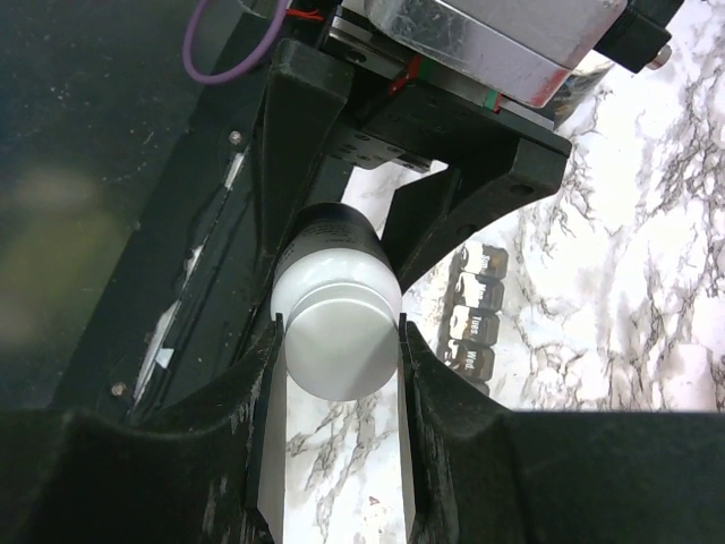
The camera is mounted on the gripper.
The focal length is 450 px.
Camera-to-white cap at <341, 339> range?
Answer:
It's about 14.2 centimeters away.
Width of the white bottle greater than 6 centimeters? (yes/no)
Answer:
No.
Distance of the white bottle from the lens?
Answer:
It's about 14.2 centimeters away.
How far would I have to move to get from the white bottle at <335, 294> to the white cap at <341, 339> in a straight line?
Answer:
The distance is about 1.5 centimeters.
